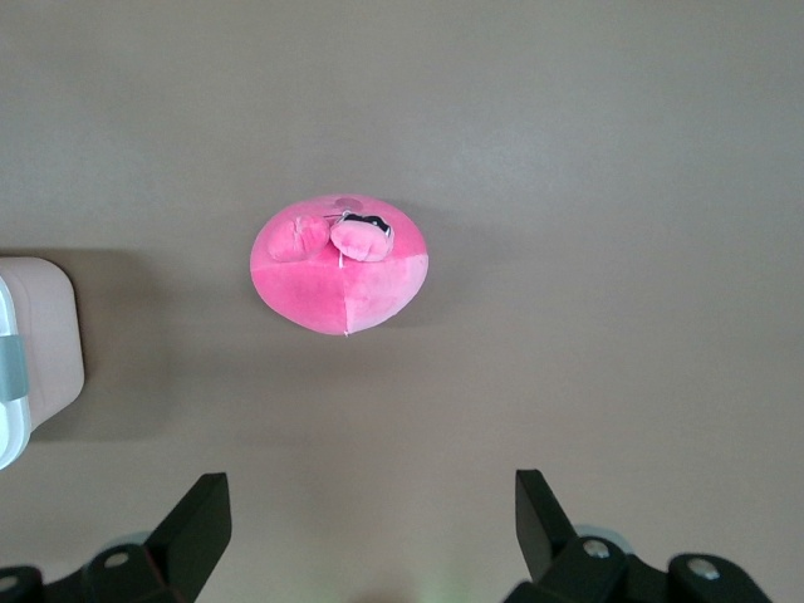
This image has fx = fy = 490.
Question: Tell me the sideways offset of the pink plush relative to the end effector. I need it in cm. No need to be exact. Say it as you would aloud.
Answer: Five centimetres left

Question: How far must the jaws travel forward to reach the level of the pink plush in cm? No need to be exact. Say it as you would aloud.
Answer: Twenty-nine centimetres

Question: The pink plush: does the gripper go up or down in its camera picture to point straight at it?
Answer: Up

